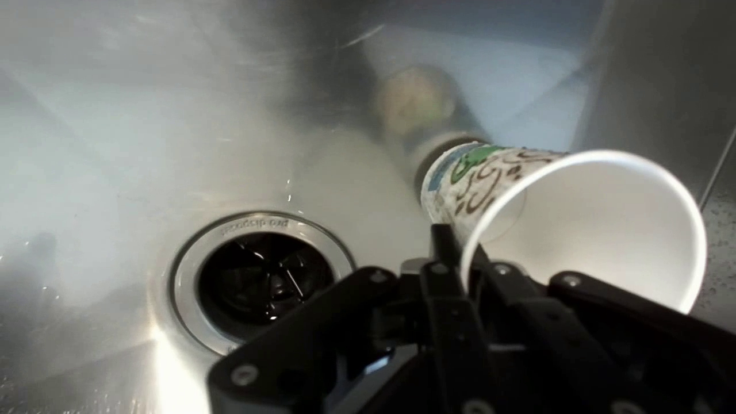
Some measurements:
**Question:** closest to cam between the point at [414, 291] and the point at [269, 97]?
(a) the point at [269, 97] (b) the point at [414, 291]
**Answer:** (b)

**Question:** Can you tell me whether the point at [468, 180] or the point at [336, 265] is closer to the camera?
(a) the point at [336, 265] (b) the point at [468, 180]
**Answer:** (b)

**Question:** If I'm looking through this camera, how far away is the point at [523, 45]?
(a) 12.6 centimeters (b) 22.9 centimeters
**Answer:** (b)

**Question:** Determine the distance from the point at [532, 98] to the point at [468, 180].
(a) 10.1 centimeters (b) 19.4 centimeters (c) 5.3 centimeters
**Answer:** (a)

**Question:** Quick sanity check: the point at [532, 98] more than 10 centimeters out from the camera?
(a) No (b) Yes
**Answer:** (b)

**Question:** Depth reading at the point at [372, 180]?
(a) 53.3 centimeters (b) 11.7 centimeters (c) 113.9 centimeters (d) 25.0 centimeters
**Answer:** (d)

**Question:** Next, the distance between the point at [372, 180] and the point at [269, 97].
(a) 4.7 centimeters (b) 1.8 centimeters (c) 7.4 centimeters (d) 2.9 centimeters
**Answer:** (c)

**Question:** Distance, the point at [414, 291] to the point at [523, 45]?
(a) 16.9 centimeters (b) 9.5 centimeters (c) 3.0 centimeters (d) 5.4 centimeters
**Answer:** (a)

